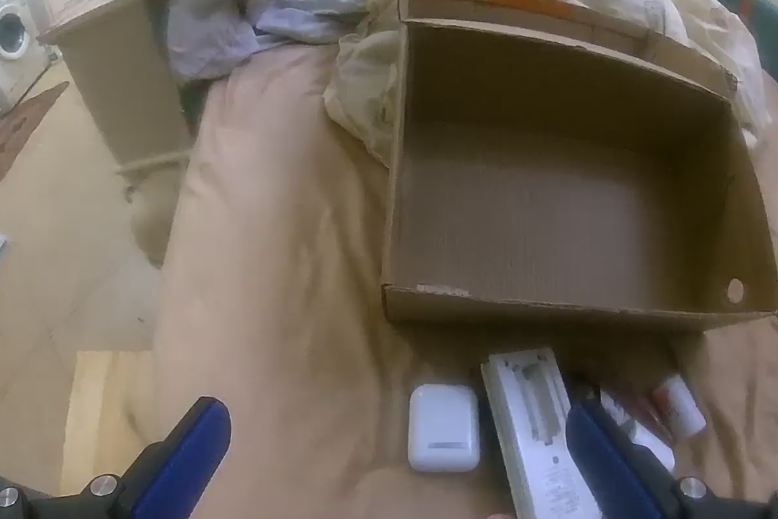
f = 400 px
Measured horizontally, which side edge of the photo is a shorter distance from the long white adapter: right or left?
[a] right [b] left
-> a
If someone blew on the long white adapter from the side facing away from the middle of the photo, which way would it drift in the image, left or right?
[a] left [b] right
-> a
